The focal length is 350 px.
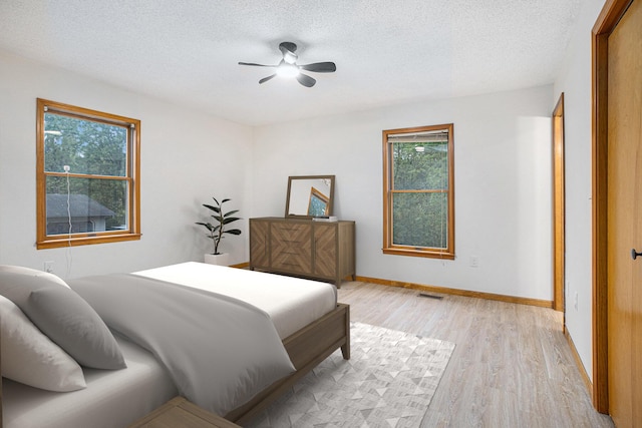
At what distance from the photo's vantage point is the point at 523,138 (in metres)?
3.86

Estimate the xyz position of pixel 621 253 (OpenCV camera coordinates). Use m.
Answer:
(1.44, 0.19, 1.66)

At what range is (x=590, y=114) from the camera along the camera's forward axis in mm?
2043

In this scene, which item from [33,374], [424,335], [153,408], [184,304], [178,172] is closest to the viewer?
[33,374]

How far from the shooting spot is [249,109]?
193 inches

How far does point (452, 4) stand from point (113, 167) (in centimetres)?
386

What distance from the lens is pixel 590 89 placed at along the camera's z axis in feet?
6.75

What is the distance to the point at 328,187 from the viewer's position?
5.12 metres

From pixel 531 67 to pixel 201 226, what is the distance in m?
4.46

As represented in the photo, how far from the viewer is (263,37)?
2775 mm

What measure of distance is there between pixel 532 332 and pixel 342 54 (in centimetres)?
296

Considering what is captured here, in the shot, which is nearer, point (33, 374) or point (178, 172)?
point (33, 374)

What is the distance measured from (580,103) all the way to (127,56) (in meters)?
3.66

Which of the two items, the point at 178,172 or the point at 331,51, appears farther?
the point at 178,172

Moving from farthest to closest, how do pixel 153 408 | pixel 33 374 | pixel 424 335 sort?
pixel 424 335 → pixel 153 408 → pixel 33 374

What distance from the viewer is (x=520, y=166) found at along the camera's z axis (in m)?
3.87

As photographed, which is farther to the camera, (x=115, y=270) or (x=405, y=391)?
(x=115, y=270)

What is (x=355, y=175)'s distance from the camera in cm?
495

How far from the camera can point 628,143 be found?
1568 millimetres

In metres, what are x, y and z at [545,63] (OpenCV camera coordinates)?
(2.08, -1.40, 3.21)

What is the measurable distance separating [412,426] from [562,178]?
292 centimetres

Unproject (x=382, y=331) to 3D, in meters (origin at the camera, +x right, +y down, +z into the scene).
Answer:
(0.55, 1.04, 3.06)

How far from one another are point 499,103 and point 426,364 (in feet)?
10.1
